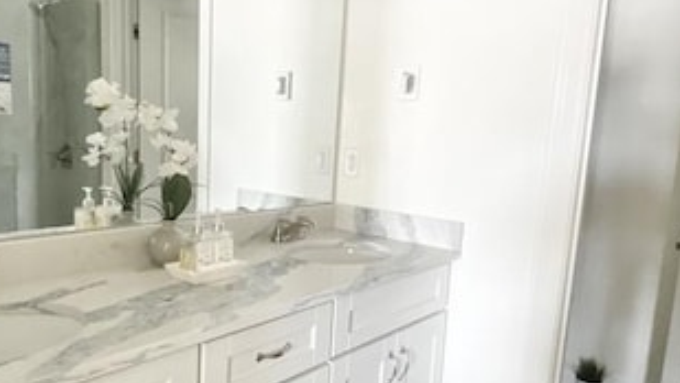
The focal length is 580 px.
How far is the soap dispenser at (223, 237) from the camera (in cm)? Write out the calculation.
Edges: (220, 213), (222, 267)
Physical size ≈ 15.3 cm
Size in the image = √((222 − 220)² + (267 − 213)²) = 54 px
Distance from the camera = focal length × physical size / size in the image = 580 × 15.3 / 54 = 164.3 cm
